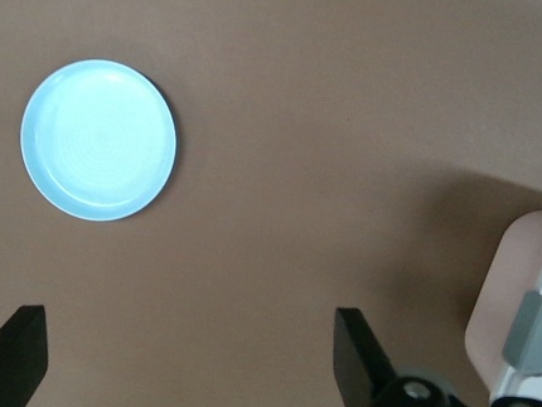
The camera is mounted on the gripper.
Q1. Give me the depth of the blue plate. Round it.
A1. 0.57 m.

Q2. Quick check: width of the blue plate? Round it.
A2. 0.19 m.

